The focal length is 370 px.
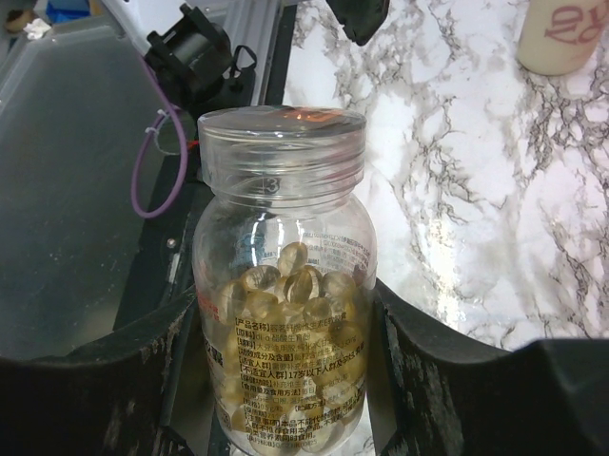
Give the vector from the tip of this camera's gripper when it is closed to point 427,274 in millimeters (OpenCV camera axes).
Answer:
(122, 23, 211)

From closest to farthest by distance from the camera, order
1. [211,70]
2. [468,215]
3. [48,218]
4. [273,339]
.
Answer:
[273,339]
[468,215]
[211,70]
[48,218]

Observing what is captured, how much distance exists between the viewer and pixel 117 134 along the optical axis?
1.848 ft

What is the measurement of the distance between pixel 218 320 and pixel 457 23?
1.841ft

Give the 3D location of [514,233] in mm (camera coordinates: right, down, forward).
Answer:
(200, 3, 357)

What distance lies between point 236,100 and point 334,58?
15.7cm

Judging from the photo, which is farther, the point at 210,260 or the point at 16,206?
the point at 16,206

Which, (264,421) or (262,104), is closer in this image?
(264,421)

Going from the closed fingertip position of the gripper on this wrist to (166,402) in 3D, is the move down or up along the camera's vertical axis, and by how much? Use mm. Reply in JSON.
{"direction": "down", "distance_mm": 19}

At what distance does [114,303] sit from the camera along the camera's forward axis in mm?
427

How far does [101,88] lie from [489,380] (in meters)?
0.74

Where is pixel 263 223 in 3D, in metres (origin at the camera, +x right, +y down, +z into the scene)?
(-0.009, -0.001, 0.080)

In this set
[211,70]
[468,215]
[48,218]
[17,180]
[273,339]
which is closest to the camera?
[273,339]

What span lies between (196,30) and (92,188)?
0.27 metres

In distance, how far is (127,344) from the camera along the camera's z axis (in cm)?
7.8

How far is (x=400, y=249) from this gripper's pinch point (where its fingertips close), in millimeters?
250

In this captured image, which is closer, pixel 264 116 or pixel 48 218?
pixel 264 116

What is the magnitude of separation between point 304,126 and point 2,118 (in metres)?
0.82

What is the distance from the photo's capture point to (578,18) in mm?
362

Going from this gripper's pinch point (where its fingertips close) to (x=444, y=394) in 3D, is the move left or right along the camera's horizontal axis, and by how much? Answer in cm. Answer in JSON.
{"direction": "right", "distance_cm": 2.6}

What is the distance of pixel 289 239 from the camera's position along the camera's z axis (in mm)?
80

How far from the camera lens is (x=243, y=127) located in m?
0.08

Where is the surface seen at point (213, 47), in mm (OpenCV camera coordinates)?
(-101, -198, 401)

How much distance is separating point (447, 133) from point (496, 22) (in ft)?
0.64

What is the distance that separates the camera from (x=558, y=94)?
0.41m

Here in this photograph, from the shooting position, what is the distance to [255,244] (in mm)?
80

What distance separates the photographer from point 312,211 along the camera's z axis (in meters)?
0.08
